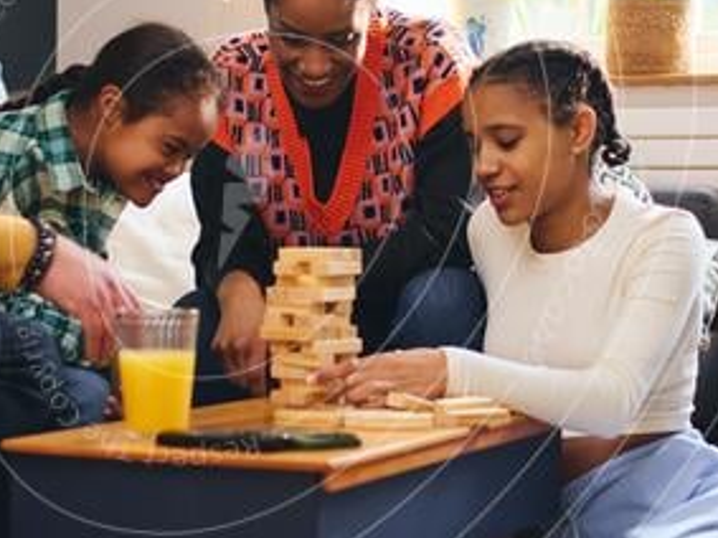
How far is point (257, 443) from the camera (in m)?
1.42
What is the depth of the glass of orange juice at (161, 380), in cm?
152.0
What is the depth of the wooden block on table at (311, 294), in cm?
170.7
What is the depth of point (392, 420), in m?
1.59
